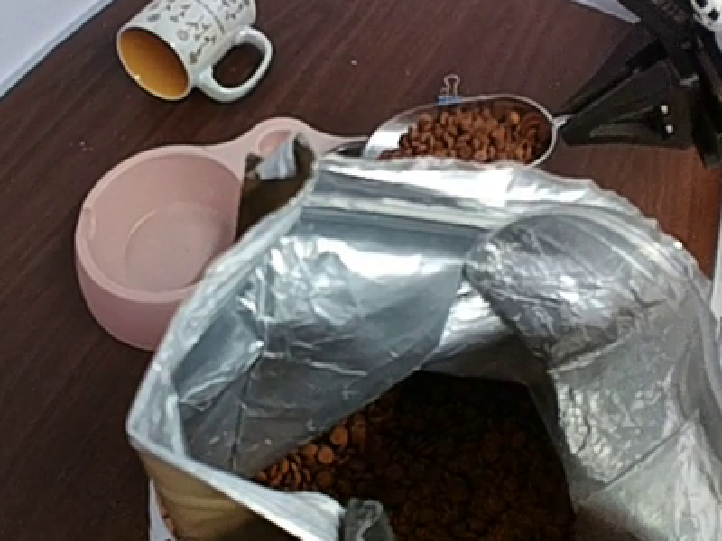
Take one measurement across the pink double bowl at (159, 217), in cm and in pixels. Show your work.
Real span: about 19.2 cm
Edge pixels: (88, 306), (260, 123)
Span in the image = sqrt((260 - 88)^2 + (306 - 123)^2) = 251 px
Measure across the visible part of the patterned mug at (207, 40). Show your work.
Real span: about 13.3 cm
Edge pixels: (147, 90), (253, 3)
Span in the image = sqrt((253 - 147)^2 + (90 - 3)^2) = 137 px
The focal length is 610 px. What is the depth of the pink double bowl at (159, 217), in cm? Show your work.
Distance = focal length * real span / span in the image = 610 * 19.2 / 251 = 46.7 cm
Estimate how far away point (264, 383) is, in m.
0.178
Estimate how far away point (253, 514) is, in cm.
7.7
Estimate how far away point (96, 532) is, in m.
0.338
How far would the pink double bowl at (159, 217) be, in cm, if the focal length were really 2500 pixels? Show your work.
Distance = focal length * real span / span in the image = 2500 * 19.2 / 251 = 191.2 cm
